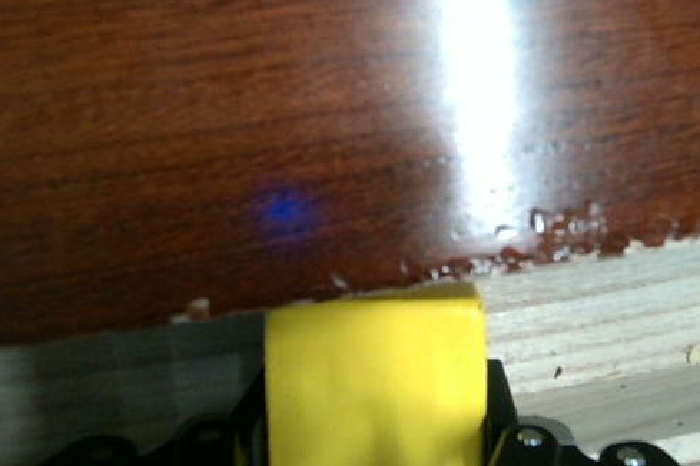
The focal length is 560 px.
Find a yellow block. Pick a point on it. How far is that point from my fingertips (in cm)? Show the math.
Where the fingertips would meet: at (388, 389), depth ≈ 16.4 cm
Yellow block: at (378, 382), depth ≈ 12.6 cm
Ahead = object depth - fingertip depth = 12.6 - 16.4 = -3.8 cm
Right of the fingertips ≈ 0.0 cm
Down from the fingertips ≈ -1.6 cm
Total distance = √(ahead² + right² + down²) = √((-3.8)² + 0.0² + (-1.6)²) = 4.1 cm
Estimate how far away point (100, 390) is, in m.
0.16
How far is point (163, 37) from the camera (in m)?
0.08
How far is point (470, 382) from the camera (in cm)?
12.8
